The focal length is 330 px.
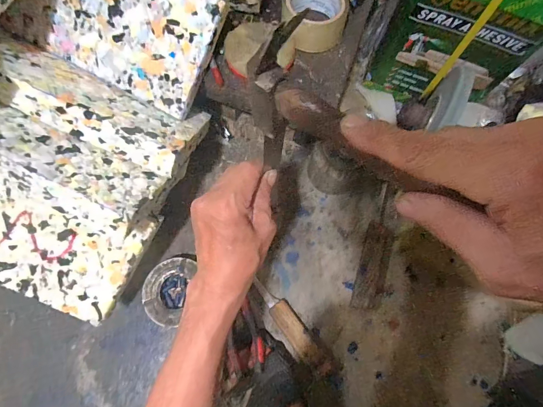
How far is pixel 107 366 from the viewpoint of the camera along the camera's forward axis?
556mm

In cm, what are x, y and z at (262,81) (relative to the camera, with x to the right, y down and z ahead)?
(-0.5, -7.2, 18.9)

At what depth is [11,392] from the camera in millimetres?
549

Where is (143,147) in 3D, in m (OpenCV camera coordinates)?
(-0.164, -0.072, 0.427)

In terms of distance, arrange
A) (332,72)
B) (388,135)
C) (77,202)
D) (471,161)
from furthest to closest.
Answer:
(332,72) > (77,202) > (388,135) > (471,161)

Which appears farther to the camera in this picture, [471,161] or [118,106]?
[118,106]

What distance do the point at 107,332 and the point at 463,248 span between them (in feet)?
1.904

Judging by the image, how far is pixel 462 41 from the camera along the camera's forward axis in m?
0.518

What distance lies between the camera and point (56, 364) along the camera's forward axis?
555mm

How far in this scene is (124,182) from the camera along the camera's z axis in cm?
41.5

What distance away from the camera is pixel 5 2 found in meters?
0.389

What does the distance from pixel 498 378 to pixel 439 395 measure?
0.118 metres

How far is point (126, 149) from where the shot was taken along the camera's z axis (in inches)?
16.99

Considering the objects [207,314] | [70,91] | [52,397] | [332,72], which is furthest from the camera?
[52,397]

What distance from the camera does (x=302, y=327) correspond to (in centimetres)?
56.3

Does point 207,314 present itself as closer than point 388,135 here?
No

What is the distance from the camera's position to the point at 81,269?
1.534ft

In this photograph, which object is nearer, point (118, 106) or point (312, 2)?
point (118, 106)

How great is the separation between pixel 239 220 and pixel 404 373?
46.9 centimetres

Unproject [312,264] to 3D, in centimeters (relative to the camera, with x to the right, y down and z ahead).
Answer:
(7.7, 11.2, 60.6)

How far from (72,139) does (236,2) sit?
0.313m

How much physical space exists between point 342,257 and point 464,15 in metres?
0.442

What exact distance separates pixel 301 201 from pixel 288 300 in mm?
185
